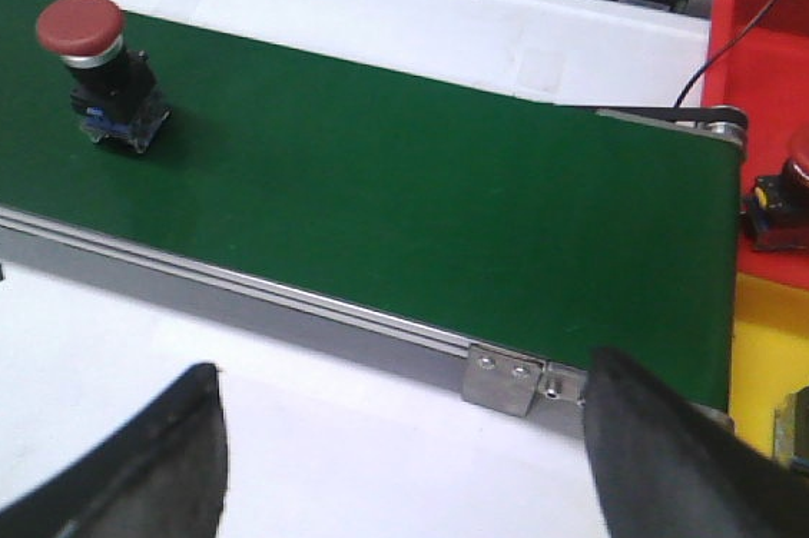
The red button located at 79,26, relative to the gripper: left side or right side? It's left for the red button located at 79,26.
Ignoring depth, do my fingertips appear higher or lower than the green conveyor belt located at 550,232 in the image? The fingertips are lower in the image.
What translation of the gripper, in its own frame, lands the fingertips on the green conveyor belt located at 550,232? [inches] You'd move 2.7in right, 2.2in down and 8.6in forward.
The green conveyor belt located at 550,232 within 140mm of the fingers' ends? no
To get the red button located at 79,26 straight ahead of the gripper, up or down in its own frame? Shift up.
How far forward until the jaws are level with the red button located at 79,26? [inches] Close to 8.7in.
